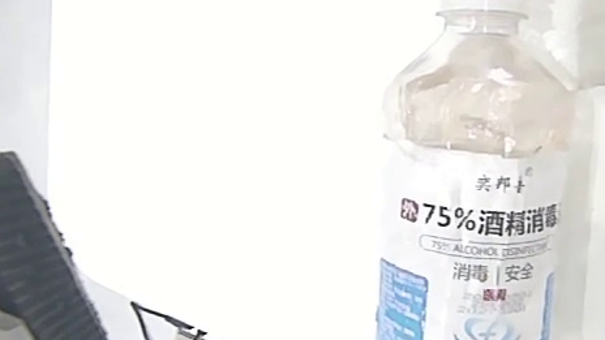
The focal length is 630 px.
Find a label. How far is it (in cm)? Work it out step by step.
Location: (471, 227)
Edge pixels: (381, 275), (554, 284)
Size in the image = √((554 − 381)² + (284 − 275)²) = 173 px
True size ≈ 6.0 cm
Depth = focal length × true size ÷ size in the image = 630 × 6.0 ÷ 173 = 21.8 cm
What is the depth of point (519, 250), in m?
0.204
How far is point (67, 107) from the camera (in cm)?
35.0
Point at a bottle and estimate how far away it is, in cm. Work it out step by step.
Location: (476, 123)
Edge pixels: (381, 203), (560, 211)
Size in the image = √((560 − 381)² + (211 − 203)²) = 179 px
True size ≈ 6.0 cm
Depth = focal length × true size ÷ size in the image = 630 × 6.0 ÷ 179 = 21.1 cm
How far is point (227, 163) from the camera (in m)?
0.311
